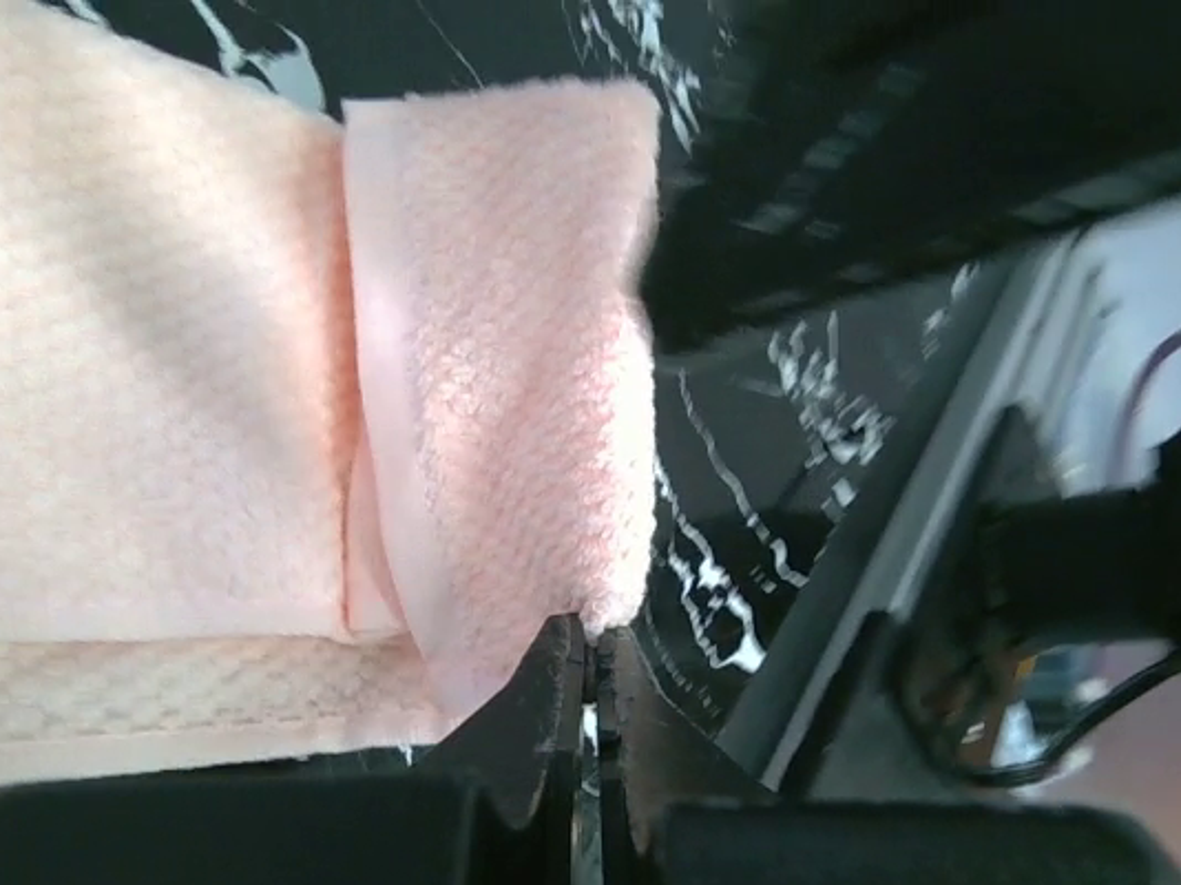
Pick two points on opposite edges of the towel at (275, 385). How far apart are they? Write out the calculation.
Physical size ≈ 13.3 cm
Edge pixels: (275, 98), (275, 755)
Size in pixels = 755 - 98 = 657 px
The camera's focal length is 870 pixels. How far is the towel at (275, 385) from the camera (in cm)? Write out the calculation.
Depth = focal length × physical size / size in pixels = 870 × 13.3 / 657 = 17.6 cm
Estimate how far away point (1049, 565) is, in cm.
33.6
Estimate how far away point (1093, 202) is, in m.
0.07
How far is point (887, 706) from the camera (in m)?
0.31
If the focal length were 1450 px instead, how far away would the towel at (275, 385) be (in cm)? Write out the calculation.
Depth = focal length × physical size / size in pixels = 1450 × 13.3 / 657 = 29.4 cm
